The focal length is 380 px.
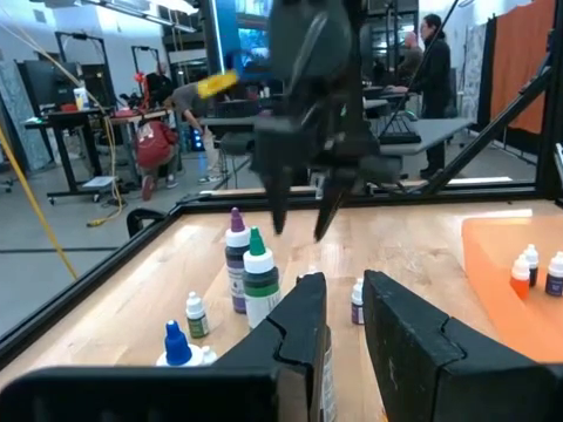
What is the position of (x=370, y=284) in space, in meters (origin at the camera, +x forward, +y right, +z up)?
(0.093, 0.022, -0.018)

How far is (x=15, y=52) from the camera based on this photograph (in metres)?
4.557

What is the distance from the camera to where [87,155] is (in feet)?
12.619

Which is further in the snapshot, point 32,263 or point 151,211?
point 32,263

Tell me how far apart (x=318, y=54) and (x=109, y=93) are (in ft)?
14.744

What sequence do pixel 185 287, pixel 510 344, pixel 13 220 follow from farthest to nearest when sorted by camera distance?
pixel 13 220, pixel 185 287, pixel 510 344

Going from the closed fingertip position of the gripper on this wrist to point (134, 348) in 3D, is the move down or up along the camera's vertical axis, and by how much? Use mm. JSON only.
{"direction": "down", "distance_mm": 120}

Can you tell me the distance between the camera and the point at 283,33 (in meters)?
0.290

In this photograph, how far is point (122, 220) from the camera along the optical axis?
3.375 m

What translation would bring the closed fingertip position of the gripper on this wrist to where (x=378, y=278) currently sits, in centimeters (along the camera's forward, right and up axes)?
(-1.2, 0.8, 0.3)

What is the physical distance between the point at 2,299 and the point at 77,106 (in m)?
2.156

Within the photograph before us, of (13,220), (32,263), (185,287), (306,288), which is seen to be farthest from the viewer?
(13,220)

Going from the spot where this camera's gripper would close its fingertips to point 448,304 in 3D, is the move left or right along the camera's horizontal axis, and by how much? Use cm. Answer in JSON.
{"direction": "right", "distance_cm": 17.0}

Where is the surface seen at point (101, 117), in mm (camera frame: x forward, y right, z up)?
(3811, -1752, 910)

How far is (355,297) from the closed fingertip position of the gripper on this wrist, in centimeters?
32.8

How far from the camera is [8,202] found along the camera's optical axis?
4.367 meters

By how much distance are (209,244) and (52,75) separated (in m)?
3.968

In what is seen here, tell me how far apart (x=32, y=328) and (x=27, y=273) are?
2.606m

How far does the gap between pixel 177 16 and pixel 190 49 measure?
43.9 cm

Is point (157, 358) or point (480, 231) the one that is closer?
point (157, 358)

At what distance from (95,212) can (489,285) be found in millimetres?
3808

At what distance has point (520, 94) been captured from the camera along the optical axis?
66.3cm

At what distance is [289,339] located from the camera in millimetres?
66

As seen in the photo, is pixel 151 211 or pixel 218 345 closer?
pixel 218 345

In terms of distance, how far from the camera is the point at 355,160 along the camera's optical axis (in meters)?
0.344

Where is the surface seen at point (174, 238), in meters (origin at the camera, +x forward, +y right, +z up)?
(0.680, -0.187, -0.049)

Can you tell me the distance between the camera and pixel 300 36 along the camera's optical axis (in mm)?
285
